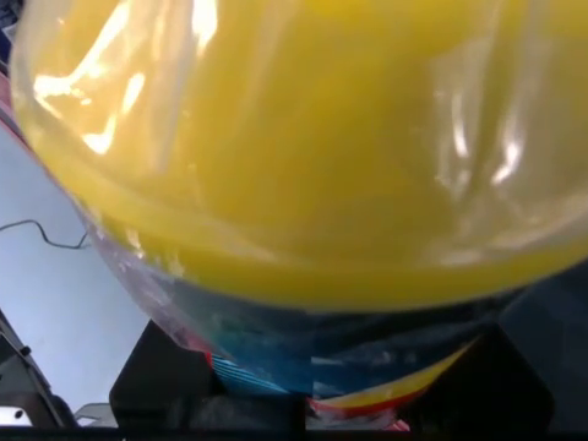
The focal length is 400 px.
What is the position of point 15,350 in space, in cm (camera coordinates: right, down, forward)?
(-32.4, 15.2, 45.1)

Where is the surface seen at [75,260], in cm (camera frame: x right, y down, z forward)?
(-79.3, 14.4, 141.6)

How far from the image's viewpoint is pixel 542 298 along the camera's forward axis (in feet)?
0.883

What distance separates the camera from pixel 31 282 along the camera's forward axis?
1.406 metres

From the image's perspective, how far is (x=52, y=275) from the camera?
1.405 meters

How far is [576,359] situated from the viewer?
248 mm

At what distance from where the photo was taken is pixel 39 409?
420 mm

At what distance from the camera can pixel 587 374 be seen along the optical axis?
0.799ft

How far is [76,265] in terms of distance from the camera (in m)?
1.406

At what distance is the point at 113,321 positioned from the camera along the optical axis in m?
1.291

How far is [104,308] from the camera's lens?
4.328 feet
